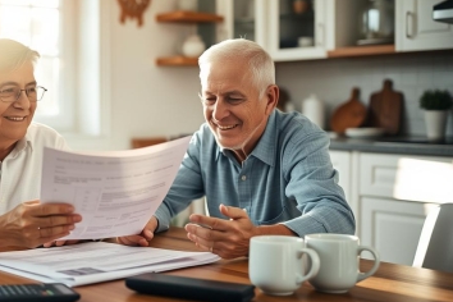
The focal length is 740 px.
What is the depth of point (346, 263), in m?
1.23
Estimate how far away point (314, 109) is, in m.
4.27
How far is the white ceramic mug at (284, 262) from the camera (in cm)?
119.9
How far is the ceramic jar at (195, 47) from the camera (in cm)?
446.9
